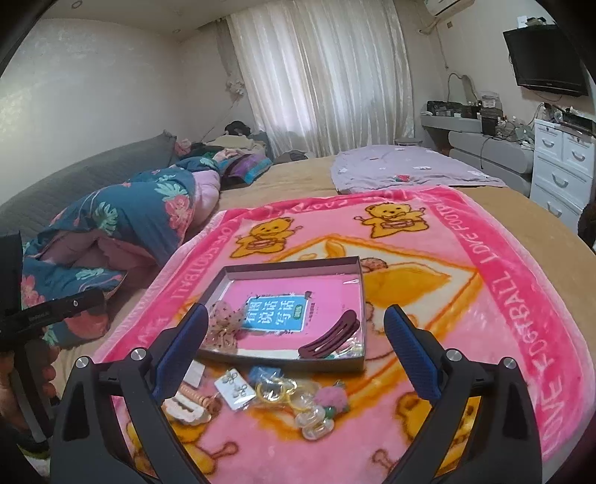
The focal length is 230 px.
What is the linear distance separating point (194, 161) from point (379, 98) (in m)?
2.32

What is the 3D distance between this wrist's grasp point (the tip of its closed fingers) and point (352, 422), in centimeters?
19.6

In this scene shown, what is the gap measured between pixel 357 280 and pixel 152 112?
100.26 inches

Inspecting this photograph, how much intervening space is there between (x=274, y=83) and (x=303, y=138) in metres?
0.81

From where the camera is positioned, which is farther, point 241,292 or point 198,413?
point 241,292

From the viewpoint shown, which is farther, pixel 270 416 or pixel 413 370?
pixel 270 416

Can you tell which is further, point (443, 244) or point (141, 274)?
point (141, 274)

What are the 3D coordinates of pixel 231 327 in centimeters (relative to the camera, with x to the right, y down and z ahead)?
(-10.4, 13.6, 34.7)

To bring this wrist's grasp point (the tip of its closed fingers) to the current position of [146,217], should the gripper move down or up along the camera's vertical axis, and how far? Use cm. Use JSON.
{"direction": "up", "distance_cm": 11.4}

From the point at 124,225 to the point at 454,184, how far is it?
1.14 metres

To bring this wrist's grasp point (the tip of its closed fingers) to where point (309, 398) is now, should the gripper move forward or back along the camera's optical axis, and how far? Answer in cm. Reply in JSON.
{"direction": "forward", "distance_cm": 10.3}

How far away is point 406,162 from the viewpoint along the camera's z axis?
111.0cm

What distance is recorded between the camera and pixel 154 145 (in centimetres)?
165.7

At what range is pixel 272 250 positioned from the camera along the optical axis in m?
0.60

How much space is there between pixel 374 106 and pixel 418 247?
8.441 ft

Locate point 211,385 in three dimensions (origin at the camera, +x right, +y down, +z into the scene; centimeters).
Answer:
(-12.5, 21.1, 27.7)

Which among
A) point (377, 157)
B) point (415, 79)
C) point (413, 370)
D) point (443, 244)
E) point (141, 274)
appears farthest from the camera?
point (415, 79)

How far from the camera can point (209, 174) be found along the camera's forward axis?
1148 millimetres

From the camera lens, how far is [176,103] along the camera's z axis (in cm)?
209.9

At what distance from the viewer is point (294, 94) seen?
7.606ft

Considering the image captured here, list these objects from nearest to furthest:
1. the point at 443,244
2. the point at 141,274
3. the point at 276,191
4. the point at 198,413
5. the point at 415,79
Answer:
1. the point at 198,413
2. the point at 443,244
3. the point at 141,274
4. the point at 276,191
5. the point at 415,79

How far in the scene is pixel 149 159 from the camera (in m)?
1.55

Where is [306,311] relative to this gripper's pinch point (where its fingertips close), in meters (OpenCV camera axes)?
(0.017, 0.080, 0.253)

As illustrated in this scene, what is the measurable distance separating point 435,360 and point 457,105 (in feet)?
10.39

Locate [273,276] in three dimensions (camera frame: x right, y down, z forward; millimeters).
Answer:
(-47, 69, 490)

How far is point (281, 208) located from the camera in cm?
81.5

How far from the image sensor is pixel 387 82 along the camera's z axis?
2.09m
